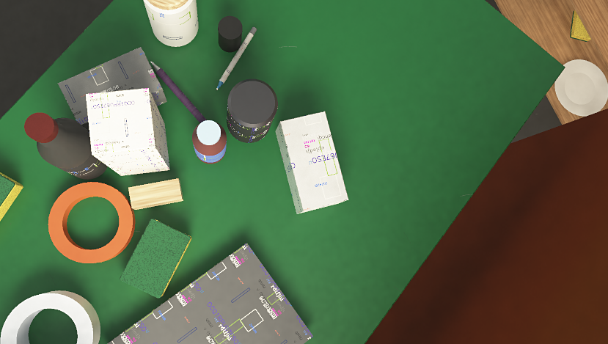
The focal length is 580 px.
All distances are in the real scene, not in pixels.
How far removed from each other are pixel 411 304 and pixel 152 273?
575 mm

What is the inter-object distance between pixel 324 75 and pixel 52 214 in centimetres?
44.5

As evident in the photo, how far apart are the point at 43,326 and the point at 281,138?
16.53 inches

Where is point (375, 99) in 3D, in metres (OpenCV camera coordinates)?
(0.112, -0.114, 0.916)

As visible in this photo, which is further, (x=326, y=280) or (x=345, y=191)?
(x=326, y=280)

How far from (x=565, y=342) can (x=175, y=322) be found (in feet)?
1.617

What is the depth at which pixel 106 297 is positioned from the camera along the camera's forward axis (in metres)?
0.823

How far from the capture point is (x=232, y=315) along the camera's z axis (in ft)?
2.671

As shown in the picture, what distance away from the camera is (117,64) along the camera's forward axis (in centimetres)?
79.2

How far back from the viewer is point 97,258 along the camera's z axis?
805 millimetres

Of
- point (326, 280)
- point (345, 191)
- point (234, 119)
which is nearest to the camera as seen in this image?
point (234, 119)

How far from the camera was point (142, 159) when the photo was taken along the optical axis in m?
0.732

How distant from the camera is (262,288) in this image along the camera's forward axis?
824mm

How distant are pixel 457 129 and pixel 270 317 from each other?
1.358ft

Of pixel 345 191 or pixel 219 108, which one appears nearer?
pixel 345 191

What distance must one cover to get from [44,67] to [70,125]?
1222mm

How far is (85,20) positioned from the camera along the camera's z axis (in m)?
1.801

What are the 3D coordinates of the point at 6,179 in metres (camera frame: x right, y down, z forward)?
(-0.401, 0.010, 0.786)

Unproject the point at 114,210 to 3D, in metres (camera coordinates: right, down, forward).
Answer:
(-0.272, 0.056, 0.839)

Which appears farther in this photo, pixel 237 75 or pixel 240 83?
pixel 237 75

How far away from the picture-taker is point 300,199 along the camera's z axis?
80.5 cm

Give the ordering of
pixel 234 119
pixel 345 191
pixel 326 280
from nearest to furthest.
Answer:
pixel 234 119, pixel 345 191, pixel 326 280

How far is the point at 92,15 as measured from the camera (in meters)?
1.806
